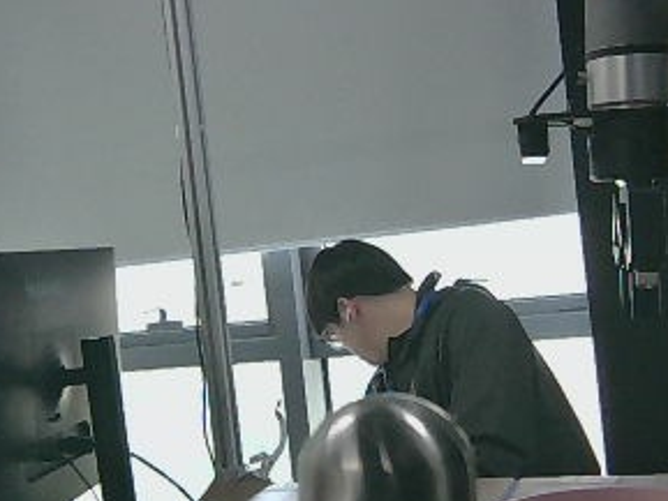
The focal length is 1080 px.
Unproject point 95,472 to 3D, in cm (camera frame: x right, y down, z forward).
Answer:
(-31.8, 29.7, 143.6)

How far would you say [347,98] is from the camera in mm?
2730

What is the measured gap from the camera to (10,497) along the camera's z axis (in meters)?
1.21

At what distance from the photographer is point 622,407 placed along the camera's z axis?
2313 mm

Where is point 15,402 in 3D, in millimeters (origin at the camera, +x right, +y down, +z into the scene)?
(-371, 177, 1247)

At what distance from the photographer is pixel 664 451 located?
2291 mm

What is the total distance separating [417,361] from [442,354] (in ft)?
0.20

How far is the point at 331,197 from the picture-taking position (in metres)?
2.75

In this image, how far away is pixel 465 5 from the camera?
2.63m

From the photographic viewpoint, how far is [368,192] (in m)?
2.72

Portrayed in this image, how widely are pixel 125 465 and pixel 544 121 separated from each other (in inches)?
27.90

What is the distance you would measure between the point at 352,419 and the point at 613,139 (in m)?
0.79

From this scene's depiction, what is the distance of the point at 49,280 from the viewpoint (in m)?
1.37

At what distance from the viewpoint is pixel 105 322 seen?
151.1 centimetres

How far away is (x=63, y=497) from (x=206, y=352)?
10.76 inches

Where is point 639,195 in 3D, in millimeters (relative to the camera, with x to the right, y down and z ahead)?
(245, -45, 868)
